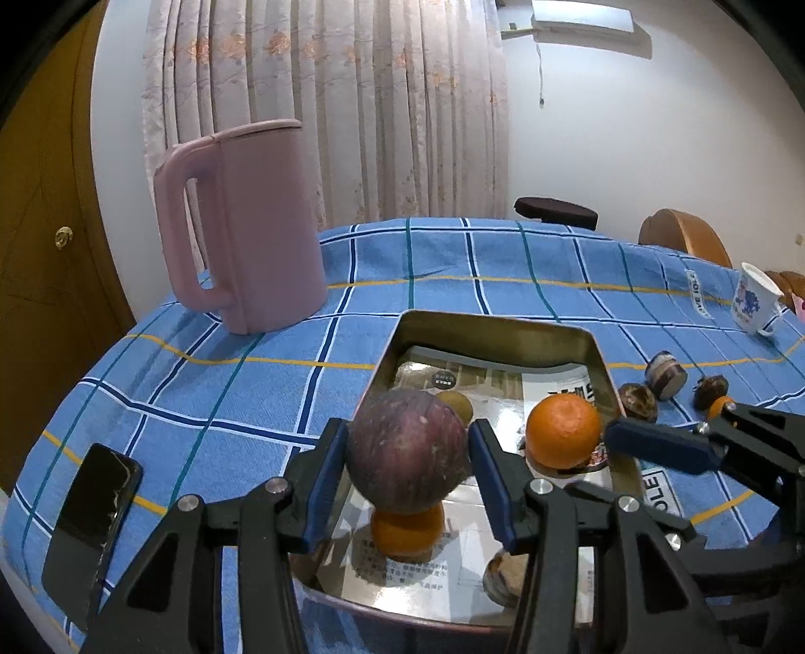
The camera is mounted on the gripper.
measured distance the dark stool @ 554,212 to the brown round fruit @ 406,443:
213 cm
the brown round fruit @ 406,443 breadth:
4 cm
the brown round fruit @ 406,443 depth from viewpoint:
10 cm
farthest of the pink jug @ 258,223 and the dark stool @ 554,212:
The dark stool
